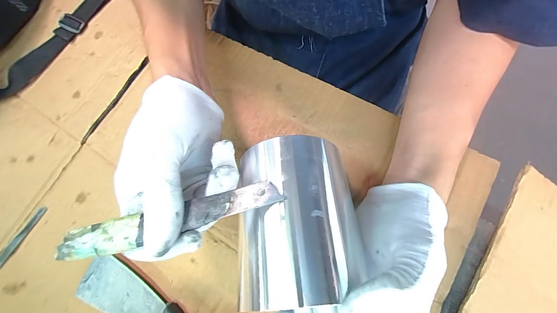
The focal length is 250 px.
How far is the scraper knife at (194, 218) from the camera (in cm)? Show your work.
Edge pixels: (54, 256), (287, 197)
Physical span across the view ≈ 15.2 cm
Span in pixels = √((287 − 54)² + (256 − 197)²) = 240 px
Depth = focal length × physical span ÷ span in pixels = 250 × 15.2 ÷ 240 = 15.8 cm
